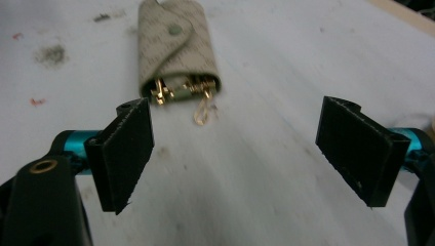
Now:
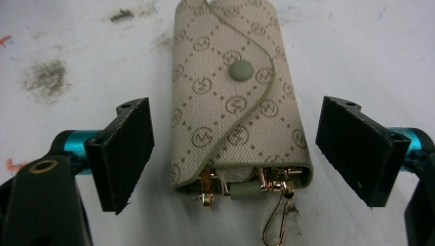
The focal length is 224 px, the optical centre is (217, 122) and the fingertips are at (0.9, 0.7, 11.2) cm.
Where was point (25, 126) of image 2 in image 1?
[40, 81]
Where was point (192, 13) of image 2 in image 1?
[148, 7]
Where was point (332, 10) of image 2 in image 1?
[243, 9]
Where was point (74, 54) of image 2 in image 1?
[70, 41]
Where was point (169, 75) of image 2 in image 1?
[136, 48]
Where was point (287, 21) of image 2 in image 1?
[213, 15]
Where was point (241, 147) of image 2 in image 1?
[176, 64]
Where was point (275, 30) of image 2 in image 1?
[199, 15]
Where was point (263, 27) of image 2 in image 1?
[191, 12]
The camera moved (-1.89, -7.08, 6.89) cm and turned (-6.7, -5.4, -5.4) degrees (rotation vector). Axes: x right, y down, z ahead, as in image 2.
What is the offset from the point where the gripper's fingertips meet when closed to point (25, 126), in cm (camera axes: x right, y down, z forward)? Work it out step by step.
In image 1: (40, 81)
Lens distortion: small
Without the rotation = (40, 81) rotated by (6.7, 5.4, 5.4) degrees = (73, 42)
Shift in y = 42 - 126 = -84 px
Pixels from centre = 42 - 122 = -80 px
Depth = (focal length * move down - pixels from centre * move ahead) / shift = (224 * (-7.08) - (-80) * 6.89) / (-84) = (-1585.92 - (-551.2)) / (-84) = -1034.72 / (-84) = 12.3 cm
Right of the camera: about -10.7 cm
Down from the camera: about 0.2 cm
From the fingertips = (right, down, depth) - fingertips = (-10.7, 0.2, 12.3) - (0.9, 0.7, 11.2) = (-11.6, -0.5, 1.1) cm
Would the fingertips close on that exact spot? no
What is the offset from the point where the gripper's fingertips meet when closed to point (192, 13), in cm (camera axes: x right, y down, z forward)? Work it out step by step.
In image 1: (148, 7)
Lens distortion: small
Without the rotation = (148, 7) rotated by (6.7, 5.4, 5.4) degrees = (179, -31)
Shift in y = -31 - 13 = -44 px
Pixels from centre = -31 - 122 = -153 px
Depth = (focal length * move down - pixels from centre * move ahead) / shift = (224 * (-7.08) - (-153) * 6.89) / (-44) = (-1585.92 - (-1054.17)) / (-44) = -531.75 / (-44) = 12.1 cm
Right of the camera = (x - centre x) * depth / focal length = (192 - 217) * 12.1 / 224 = -1.4 cm
Down from the camera = (y - centre y) * depth / focal length = (13 - 122) * 12.1 / 224 = -5.9 cm
From the fingertips = (right, down, depth) - fingertips = (-1.4, -5.9, 12.1) - (0.9, 0.7, 11.2) = (-2.3, -6.6, 0.9) cm
Would the fingertips close on that exact spot? no
